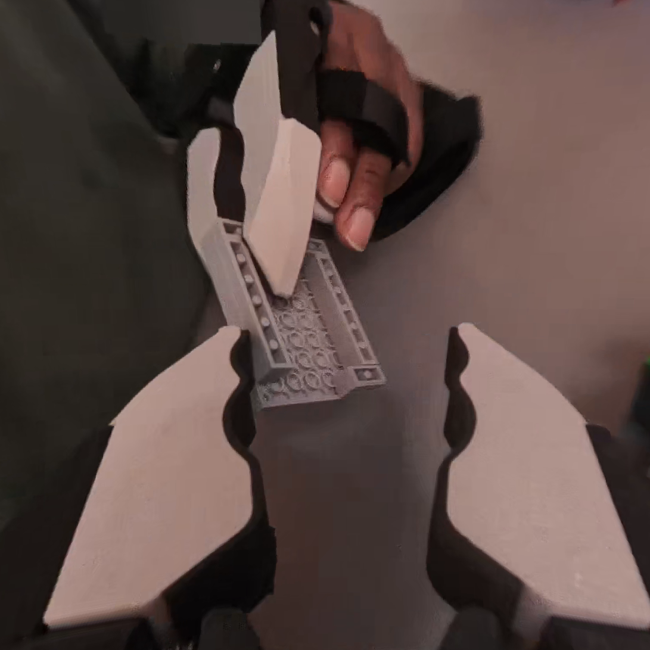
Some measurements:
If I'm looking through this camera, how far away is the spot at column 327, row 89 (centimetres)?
Roughly 17.8 centimetres
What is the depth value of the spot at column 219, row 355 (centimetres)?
Roughly 11.2 centimetres
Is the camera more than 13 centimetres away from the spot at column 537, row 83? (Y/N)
Y
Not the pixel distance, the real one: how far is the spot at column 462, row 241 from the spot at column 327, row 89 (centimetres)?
Roughly 13.5 centimetres
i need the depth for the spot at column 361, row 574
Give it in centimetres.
Roughly 20.8 centimetres
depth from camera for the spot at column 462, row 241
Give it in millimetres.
Roughly 281 millimetres
